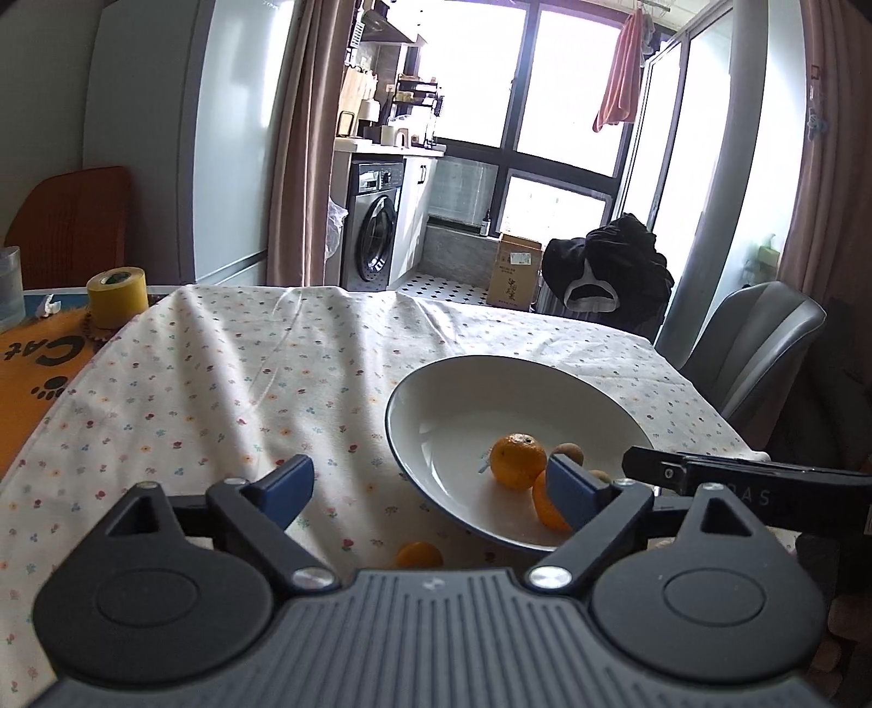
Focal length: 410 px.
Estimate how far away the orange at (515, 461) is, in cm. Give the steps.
Physical size ≈ 3.7 cm
Opposite edges: (500, 482), (533, 438)
Size in pixels = √((533 - 500)² + (482 - 438)²) = 55 px
Depth = focal length · physical size / size in pixels = 410 · 3.7 / 55 = 27.6 cm
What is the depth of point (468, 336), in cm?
47.8
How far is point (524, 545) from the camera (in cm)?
18.9
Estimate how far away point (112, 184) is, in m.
0.69
